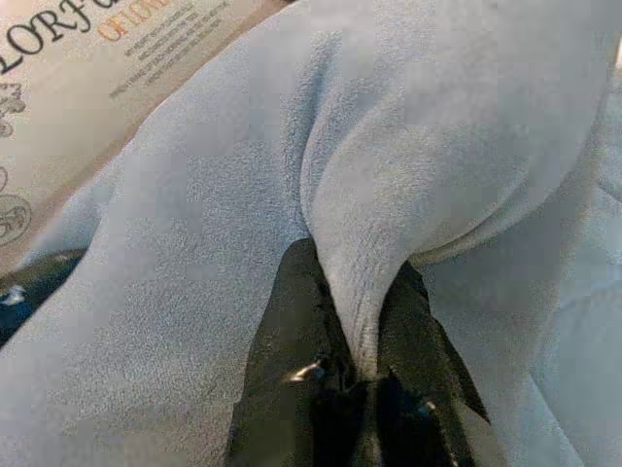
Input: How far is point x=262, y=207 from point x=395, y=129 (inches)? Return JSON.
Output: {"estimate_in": 1.6}
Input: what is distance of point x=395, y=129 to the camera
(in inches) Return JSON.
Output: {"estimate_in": 3.1}
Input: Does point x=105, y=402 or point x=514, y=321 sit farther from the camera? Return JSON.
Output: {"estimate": "point x=514, y=321"}
